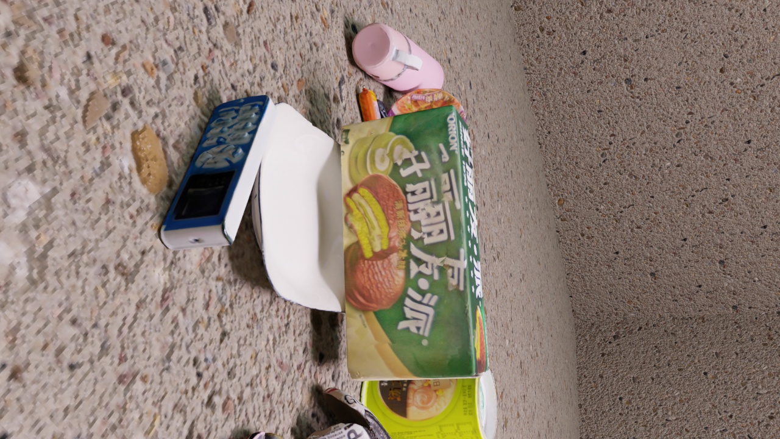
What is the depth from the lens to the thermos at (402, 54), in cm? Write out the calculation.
Edges: (357, 33), (441, 89)
Physical size parallel to the image plane ≈ 13.2 cm
Size in the image = √((441 − 357)² + (89 − 33)²) = 101 px
Focal length ≈ 560 px
Distance from the camera = focal length × physical size / size in the image = 560 × 13.2 / 101 = 73.2 cm
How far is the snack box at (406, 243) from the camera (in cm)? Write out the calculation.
Edges: (406, 113), (418, 379)
Physical size parallel to the image plane ≈ 24.4 cm
Size in the image = √((418 − 406)² + (379 − 113)²) = 266 px
Distance from the camera = focal length × physical size / size in the image = 560 × 24.4 / 266 = 51.4 cm
